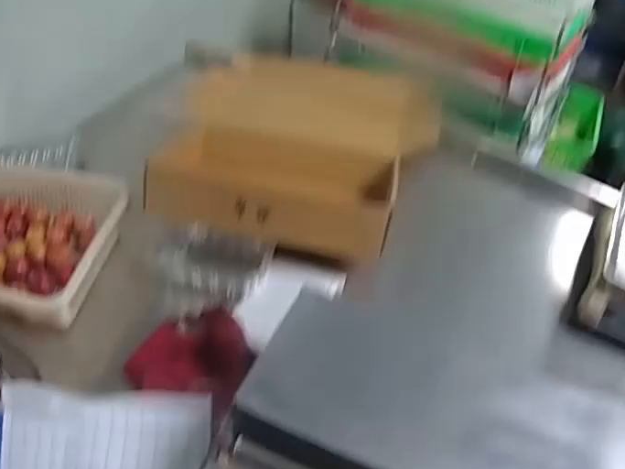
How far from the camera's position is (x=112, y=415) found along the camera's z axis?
0.654 metres

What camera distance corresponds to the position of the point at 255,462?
488 mm

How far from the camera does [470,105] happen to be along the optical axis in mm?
1391

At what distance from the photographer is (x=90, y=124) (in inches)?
44.48

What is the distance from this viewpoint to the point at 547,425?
0.528 meters

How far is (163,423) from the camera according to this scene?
0.656m

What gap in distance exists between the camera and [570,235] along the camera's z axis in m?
1.012

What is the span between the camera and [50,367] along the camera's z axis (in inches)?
27.25
